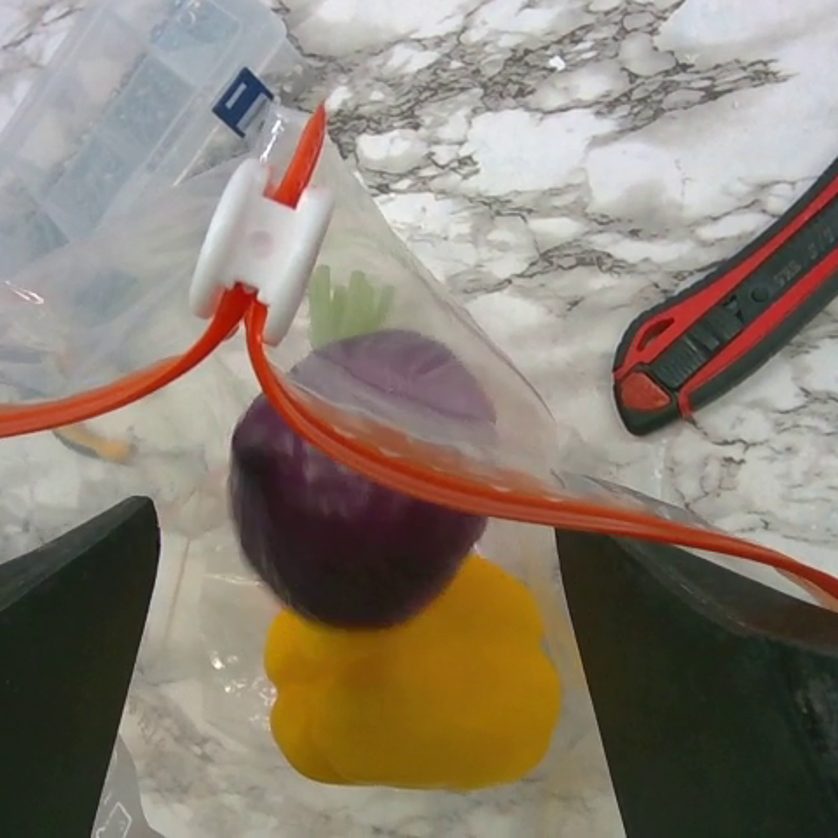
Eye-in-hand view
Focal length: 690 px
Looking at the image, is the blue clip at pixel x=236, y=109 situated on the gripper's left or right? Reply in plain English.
To center on the blue clip at pixel x=236, y=109, the arm must translate left.
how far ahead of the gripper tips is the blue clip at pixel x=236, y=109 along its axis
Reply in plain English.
Looking down the gripper's axis, the fingertips are behind the blue clip at pixel x=236, y=109 by 25.0 centimetres.
